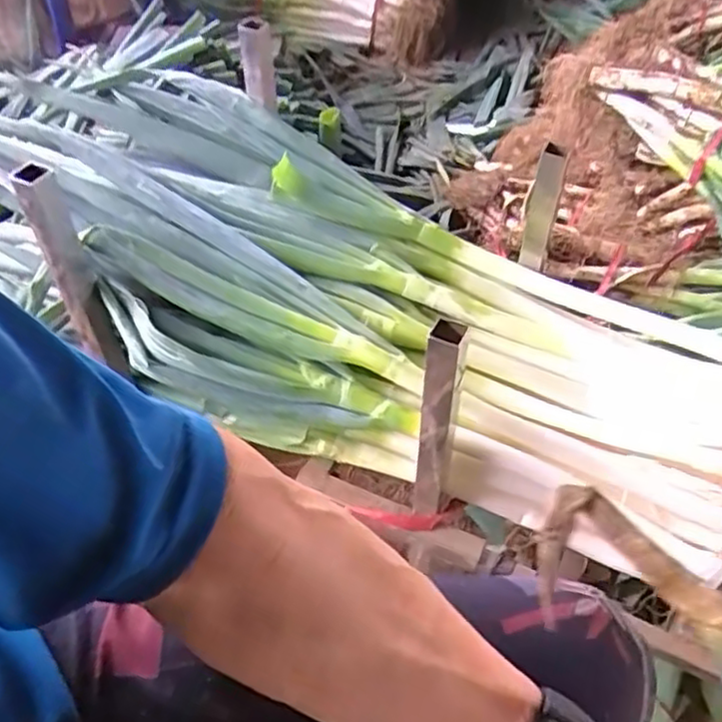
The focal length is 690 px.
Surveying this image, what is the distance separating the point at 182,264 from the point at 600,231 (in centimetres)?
65.8

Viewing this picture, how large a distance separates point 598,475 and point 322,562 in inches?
15.64

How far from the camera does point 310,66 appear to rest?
5.318 ft

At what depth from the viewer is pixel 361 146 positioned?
1390 millimetres

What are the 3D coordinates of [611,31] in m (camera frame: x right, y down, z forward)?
(0.474, -0.620, 1.334)

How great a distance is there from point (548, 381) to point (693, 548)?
197 millimetres

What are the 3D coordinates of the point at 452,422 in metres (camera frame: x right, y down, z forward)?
(0.083, 0.057, 0.620)

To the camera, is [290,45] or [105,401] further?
[290,45]

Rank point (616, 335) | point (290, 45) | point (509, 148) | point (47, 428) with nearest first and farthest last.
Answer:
point (47, 428) < point (616, 335) < point (509, 148) < point (290, 45)

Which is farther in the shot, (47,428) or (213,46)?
(213,46)

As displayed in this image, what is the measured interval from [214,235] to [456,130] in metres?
0.921

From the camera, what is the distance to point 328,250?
717 millimetres

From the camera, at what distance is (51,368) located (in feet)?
0.772

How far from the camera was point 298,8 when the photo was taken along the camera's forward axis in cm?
163.1

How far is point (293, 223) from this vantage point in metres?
0.733

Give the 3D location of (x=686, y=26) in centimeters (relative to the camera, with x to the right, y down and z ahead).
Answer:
(58.7, -60.1, 127.1)

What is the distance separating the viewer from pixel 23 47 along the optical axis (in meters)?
1.549

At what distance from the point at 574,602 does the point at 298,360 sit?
14.80 inches

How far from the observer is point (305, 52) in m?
1.649

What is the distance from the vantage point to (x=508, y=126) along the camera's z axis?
1.348 meters

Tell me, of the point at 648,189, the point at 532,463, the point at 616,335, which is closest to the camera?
the point at 532,463

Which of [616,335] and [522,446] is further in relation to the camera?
[616,335]

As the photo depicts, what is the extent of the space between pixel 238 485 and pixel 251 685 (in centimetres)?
8.5
